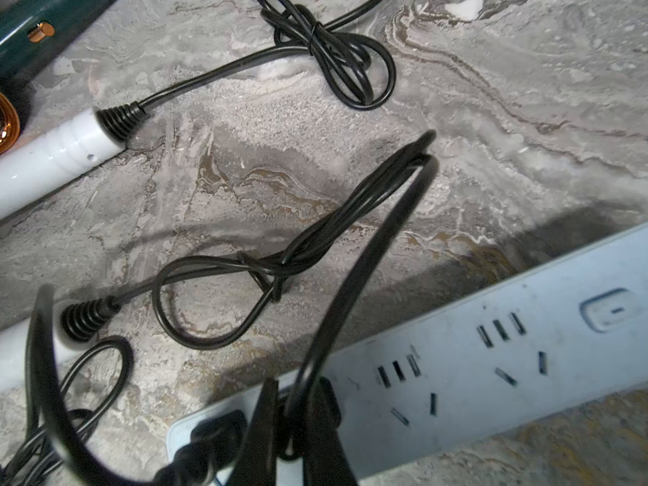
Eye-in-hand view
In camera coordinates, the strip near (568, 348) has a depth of 4.4 in.
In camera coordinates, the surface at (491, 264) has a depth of 5.8 in.
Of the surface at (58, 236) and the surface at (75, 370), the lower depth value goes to the surface at (75, 370).
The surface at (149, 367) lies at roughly 6.3 in from the camera.
